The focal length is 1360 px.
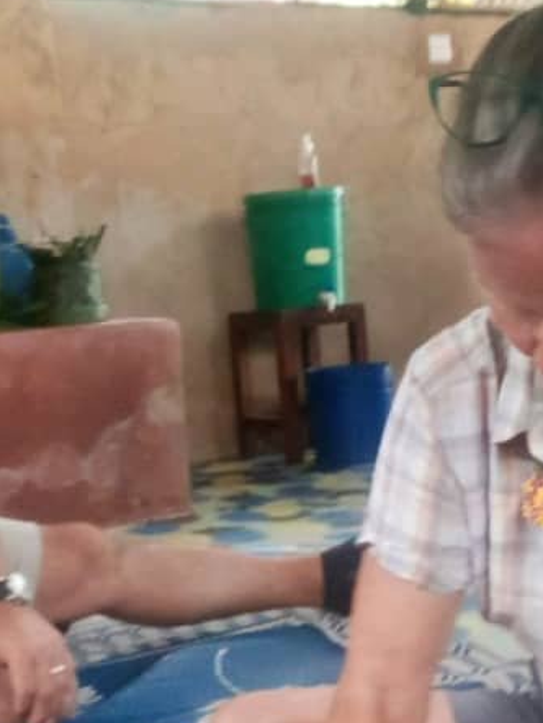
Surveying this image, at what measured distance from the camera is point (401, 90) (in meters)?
4.52

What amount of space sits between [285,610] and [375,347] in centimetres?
231

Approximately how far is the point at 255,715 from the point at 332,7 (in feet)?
11.2

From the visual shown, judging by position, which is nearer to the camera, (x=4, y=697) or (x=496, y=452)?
(x=496, y=452)

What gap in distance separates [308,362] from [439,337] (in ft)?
10.3

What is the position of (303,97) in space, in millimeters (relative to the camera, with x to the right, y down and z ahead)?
(95, -802, 4319)

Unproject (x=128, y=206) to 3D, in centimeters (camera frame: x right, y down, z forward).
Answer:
(-41, -43, 394)

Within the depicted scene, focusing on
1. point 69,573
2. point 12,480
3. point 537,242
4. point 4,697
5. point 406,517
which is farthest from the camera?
point 12,480

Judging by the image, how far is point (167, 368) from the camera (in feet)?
10.8

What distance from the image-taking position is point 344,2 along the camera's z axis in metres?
4.47

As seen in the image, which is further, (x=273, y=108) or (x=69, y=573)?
(x=273, y=108)

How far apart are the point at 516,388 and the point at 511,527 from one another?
10 cm

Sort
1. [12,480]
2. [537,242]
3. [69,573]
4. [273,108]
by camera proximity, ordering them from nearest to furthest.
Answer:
[537,242] → [69,573] → [12,480] → [273,108]

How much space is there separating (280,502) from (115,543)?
4.37 ft

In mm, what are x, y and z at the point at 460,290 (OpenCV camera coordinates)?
(632, -231, 4663)

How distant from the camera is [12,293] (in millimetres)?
3232

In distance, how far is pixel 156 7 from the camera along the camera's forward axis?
4.02 m

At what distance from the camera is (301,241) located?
3935mm

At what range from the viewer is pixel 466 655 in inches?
77.7

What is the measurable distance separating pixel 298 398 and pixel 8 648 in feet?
7.96

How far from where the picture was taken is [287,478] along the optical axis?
3710 mm

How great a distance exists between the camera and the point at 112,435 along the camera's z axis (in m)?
3.22

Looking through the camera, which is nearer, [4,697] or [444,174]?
[444,174]
